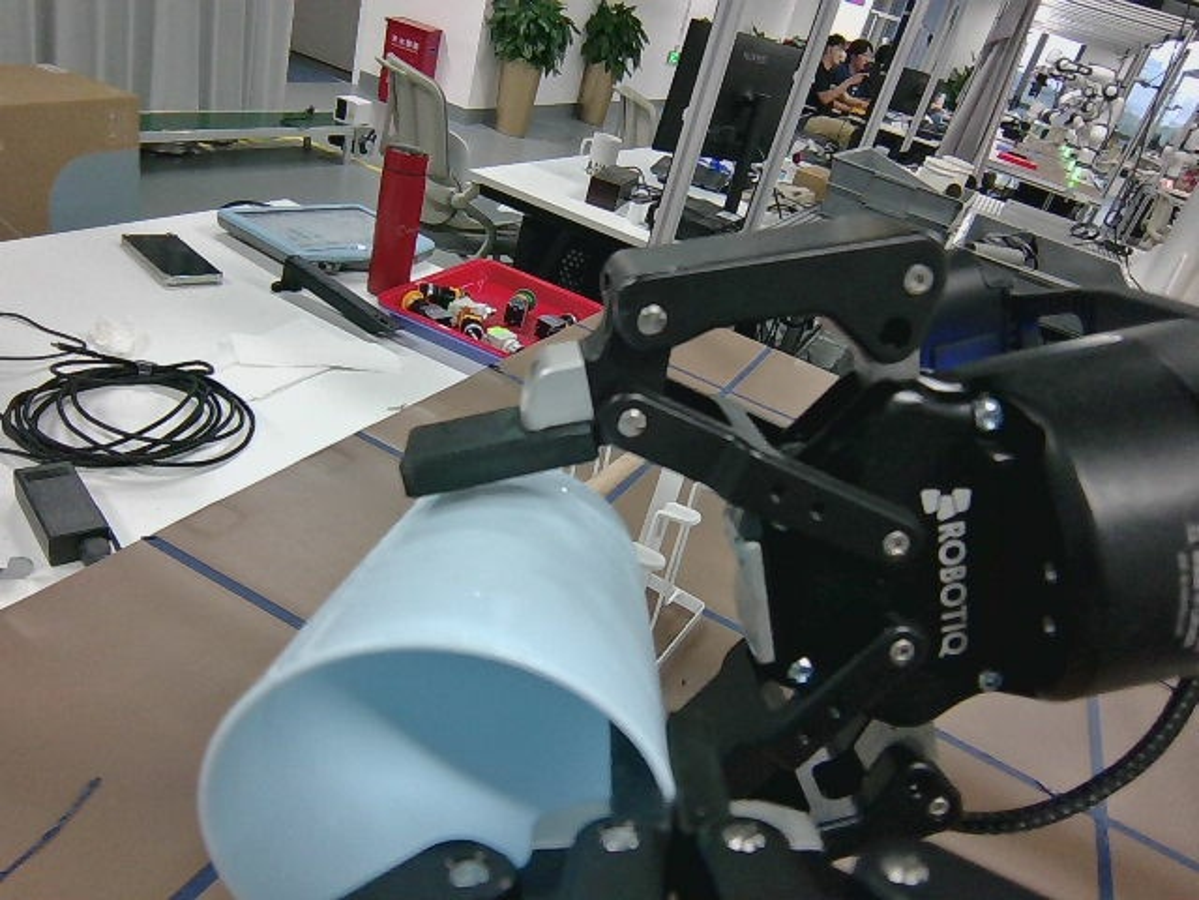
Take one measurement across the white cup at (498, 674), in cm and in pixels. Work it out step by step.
Actual span: about 7.4 cm
Edge pixels: (222, 722), (652, 648)
Apparent span = sqrt((652 - 222)^2 + (722 - 648)^2) = 436 px
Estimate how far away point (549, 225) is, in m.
2.156
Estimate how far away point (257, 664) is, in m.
0.575
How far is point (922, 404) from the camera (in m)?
0.168
